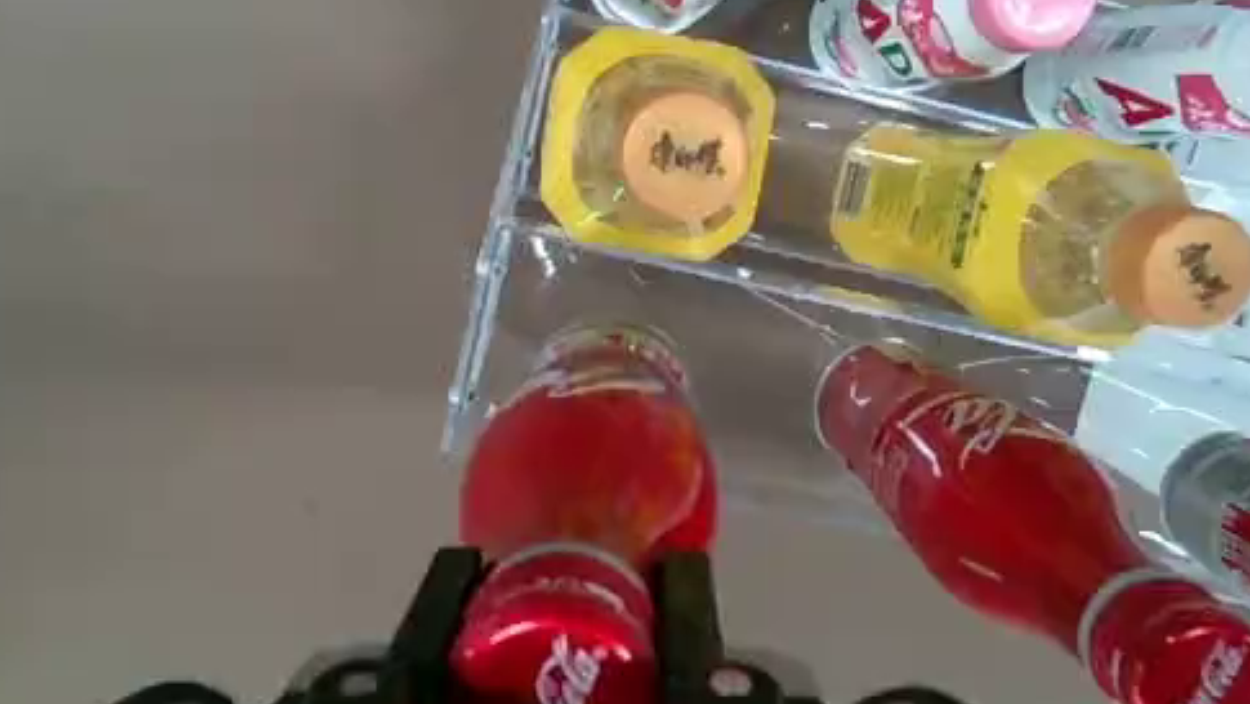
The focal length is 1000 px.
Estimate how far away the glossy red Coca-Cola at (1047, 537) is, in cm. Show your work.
Actual span ≈ 4.4 cm
Opposite edges: (977, 609), (1104, 481)
Span in pixels = sqrt((1104 - 977)^2 + (609 - 481)^2) = 180 px
Distance from the camera = focal length * actual span / span in pixels = 1000 * 4.4 / 180 = 24.4 cm
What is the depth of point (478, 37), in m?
0.512
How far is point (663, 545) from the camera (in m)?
0.165
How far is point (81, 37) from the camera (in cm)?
50.0
